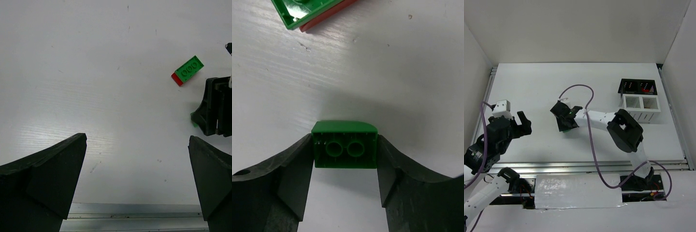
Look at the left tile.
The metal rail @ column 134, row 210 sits 260 mm from the gripper's fingertips.
